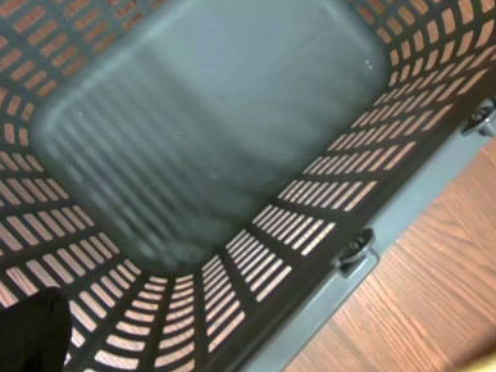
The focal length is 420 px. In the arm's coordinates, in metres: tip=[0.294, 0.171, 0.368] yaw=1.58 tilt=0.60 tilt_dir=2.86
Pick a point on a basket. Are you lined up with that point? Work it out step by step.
Basket: at (172, 104)
Where the gripper would land if it went straight down: (214, 232)
Error right in the image: about -0.049 m
Error up in the image: about 0.135 m
Image right, in the arm's axes = (cos(yaw), sin(yaw)) = (cos(1.58), sin(1.58)) = (-0.009, 1.000)
Image up, in the arm's axes = (-sin(yaw), cos(yaw)) = (-1.000, -0.009)
Move = error right * image right + error up * image up = -0.049 * (-0.009, 1.000) + 0.135 * (-1.000, -0.009) = (-0.135, -0.050) m
New position = tip + move = (0.294, 0.171) + (-0.135, -0.050) = (0.159, 0.121) m
Length of the move = sqrt((-0.135)^2 + (-0.050)^2) = 0.144 m
Lined up (within 0.02 m)? 0.144 >= 0.02, so no
